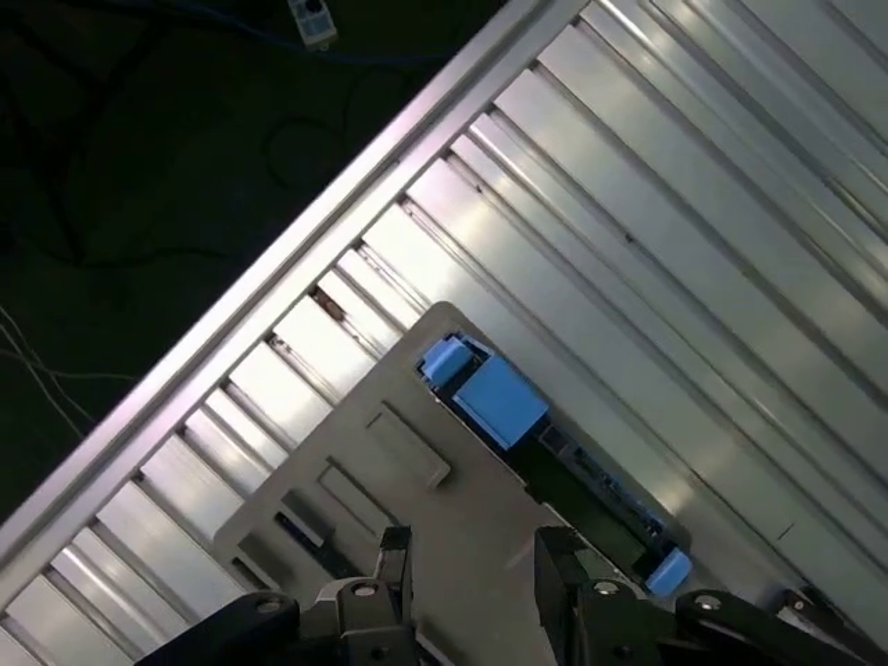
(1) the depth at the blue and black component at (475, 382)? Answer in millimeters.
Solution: 184 mm.
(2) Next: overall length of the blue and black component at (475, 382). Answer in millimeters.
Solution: 113 mm.
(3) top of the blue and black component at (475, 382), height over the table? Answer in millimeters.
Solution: 163 mm.
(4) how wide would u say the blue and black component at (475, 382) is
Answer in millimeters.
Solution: 24 mm.
